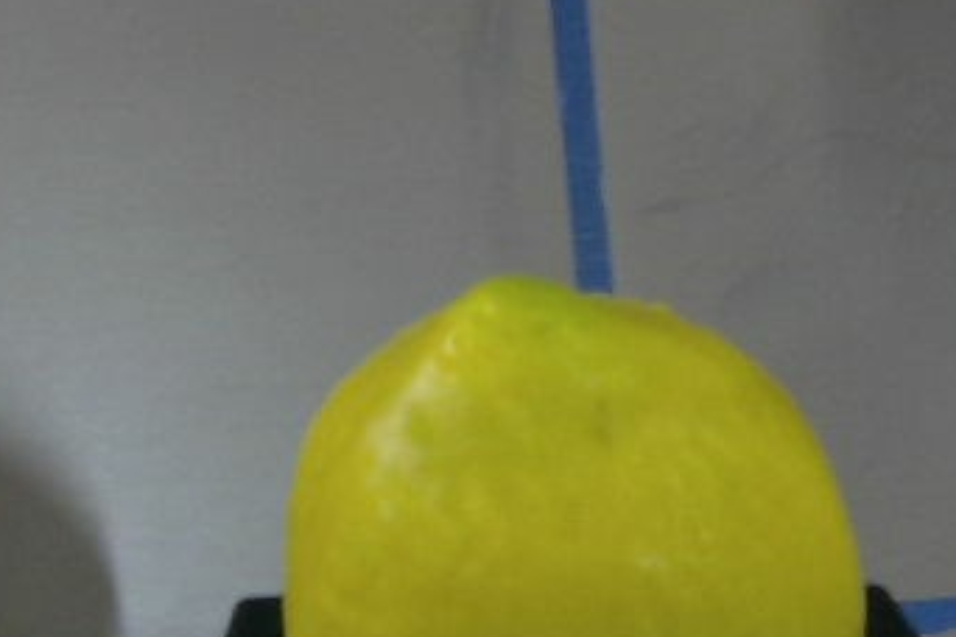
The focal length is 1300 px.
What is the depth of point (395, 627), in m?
0.14
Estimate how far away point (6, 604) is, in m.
0.37
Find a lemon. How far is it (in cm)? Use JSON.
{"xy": [577, 599], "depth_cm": 13.5}
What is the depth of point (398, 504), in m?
0.14
